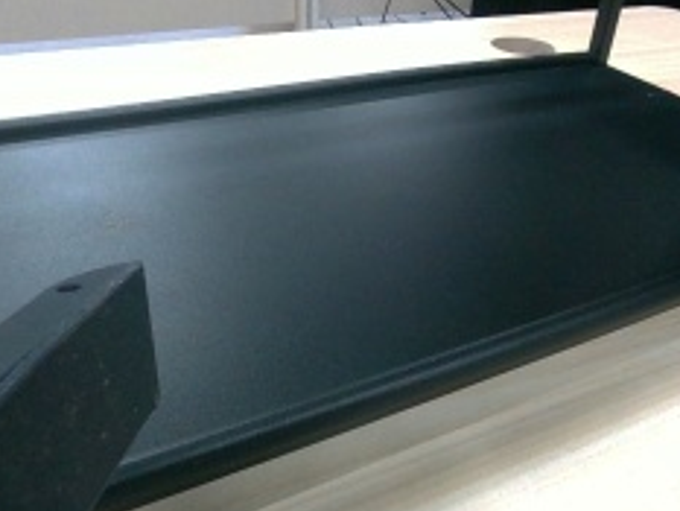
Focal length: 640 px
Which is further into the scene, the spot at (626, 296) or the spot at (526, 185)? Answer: spot at (526, 185)
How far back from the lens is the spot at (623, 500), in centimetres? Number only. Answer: 14.0
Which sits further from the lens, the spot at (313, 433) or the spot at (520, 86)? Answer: spot at (520, 86)
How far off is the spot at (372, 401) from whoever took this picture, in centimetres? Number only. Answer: 15.7
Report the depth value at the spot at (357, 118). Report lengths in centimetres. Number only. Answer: 31.3
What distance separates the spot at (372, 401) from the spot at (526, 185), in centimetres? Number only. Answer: 13.9
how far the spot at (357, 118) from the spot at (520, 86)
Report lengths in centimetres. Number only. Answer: 11.2
